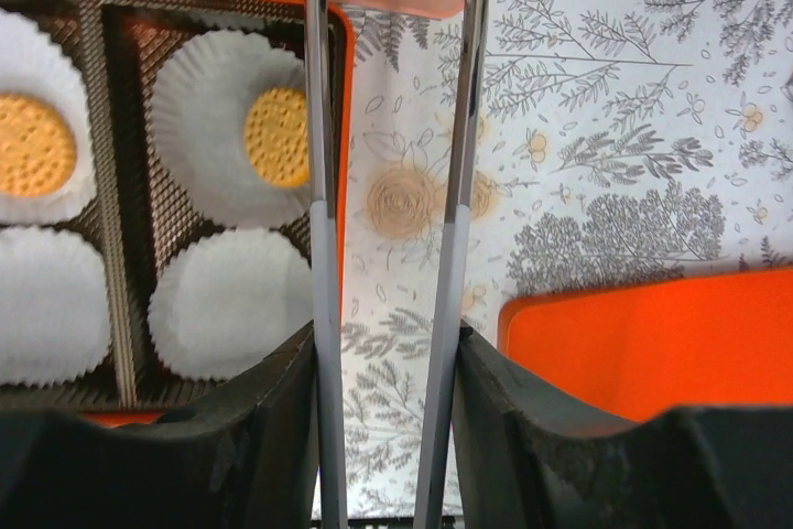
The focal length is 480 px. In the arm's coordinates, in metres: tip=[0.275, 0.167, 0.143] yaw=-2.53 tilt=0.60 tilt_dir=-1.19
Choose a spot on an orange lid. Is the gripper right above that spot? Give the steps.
Orange lid: at (690, 342)
Where the gripper would land: (353, 232)
Gap right in the image ≈ 0.243 m
Gap up in the image ≈ -0.092 m
Image right, in the arm's axes = (cos(yaw), sin(yaw)) = (cos(-2.53), sin(-2.53)) = (-0.819, -0.574)
Image up, in the arm's axes = (-sin(yaw), cos(yaw)) = (0.574, -0.819)
Move = gap right × image right + gap up × image up = 0.243 × (-0.819, -0.574) + (-0.092) × (0.574, -0.819) = (-0.252, -0.064) m
Goal = tip + move = (0.275, 0.167) + (-0.252, -0.064) = (0.023, 0.103) m
Length of the move = √((-0.252)² + (-0.064)²) = 0.260 m
Lined up (within 0.02 m)? 0.260 ≥ 0.02, so no
